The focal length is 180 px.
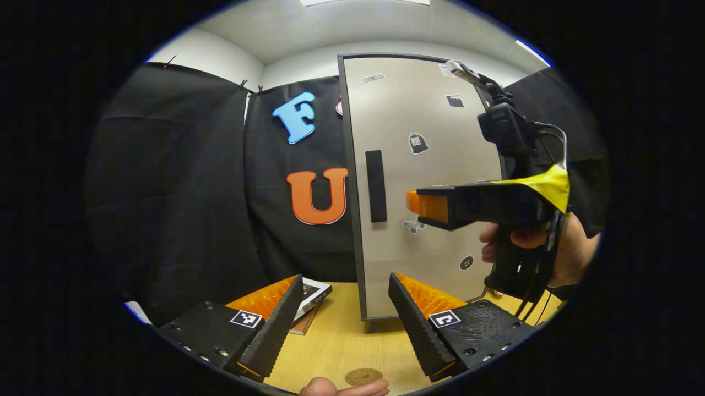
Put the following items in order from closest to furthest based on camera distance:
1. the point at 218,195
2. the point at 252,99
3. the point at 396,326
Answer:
the point at 396,326 < the point at 218,195 < the point at 252,99

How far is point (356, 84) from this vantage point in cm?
31.9

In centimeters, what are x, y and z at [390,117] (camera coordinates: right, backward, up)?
(8.0, -32.0, 19.1)

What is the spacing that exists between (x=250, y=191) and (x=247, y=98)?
0.672 m

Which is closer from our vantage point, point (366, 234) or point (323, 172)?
point (366, 234)

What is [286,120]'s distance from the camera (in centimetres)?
82.0

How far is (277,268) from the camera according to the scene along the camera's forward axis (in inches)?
33.33

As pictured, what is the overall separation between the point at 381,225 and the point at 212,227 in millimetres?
734

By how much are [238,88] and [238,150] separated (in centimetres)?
46.0

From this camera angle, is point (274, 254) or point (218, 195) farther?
point (274, 254)

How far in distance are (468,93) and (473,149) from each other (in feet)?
0.603

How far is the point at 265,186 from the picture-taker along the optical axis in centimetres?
82.8

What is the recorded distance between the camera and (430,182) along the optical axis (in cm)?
32.2

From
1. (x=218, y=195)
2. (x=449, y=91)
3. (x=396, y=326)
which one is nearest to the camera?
(x=449, y=91)

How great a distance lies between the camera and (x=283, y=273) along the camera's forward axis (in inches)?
33.26

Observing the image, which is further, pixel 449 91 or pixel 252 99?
pixel 252 99

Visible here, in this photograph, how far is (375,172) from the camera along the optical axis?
32.8 cm

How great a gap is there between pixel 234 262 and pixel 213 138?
689 mm

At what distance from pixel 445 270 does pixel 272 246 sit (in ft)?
2.701

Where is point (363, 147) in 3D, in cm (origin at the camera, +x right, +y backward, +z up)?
(2.5, -32.8, 11.5)

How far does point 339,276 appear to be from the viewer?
2.647 feet

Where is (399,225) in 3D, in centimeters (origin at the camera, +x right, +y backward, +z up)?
(9.6, -33.7, -5.9)

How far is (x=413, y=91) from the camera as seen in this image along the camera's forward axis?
309 mm
